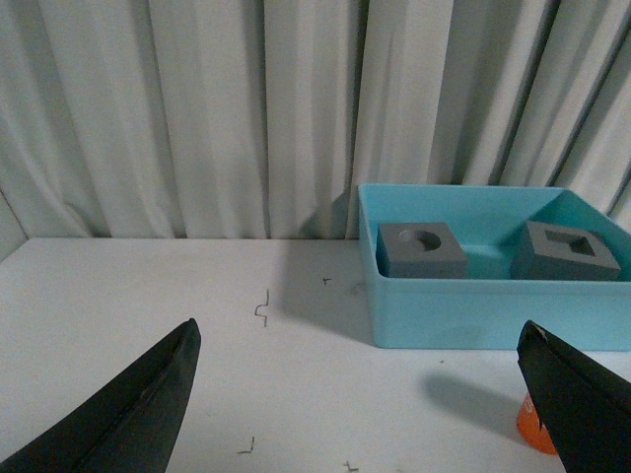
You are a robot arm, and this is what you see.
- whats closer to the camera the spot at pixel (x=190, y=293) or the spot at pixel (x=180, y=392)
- That's the spot at pixel (x=180, y=392).
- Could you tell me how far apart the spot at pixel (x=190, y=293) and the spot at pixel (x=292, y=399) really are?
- Roughly 21.8 cm.
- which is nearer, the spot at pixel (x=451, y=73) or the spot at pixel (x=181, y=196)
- The spot at pixel (x=451, y=73), it seems.
